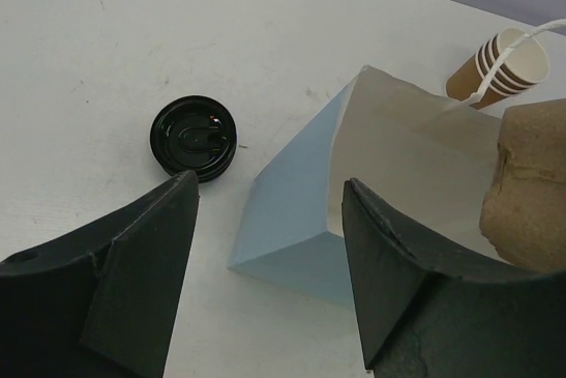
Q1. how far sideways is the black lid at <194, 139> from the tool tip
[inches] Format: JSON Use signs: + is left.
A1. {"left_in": 3.7}

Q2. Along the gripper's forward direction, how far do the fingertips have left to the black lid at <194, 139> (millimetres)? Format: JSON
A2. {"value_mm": 194}

